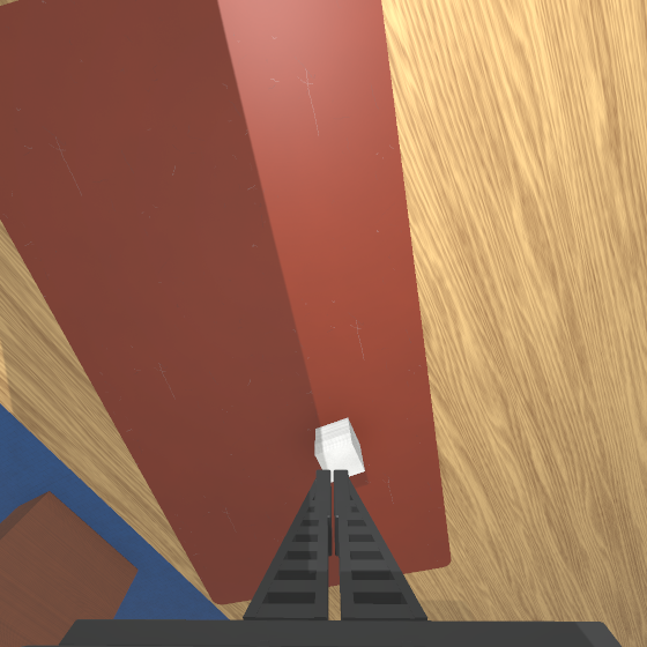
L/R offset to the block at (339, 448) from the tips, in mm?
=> 6 mm right
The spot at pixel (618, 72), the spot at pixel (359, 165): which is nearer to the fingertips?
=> The spot at pixel (359, 165)
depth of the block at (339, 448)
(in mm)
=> 224 mm
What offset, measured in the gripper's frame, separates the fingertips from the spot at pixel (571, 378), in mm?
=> 199 mm right, 9 mm up, 115 mm forward
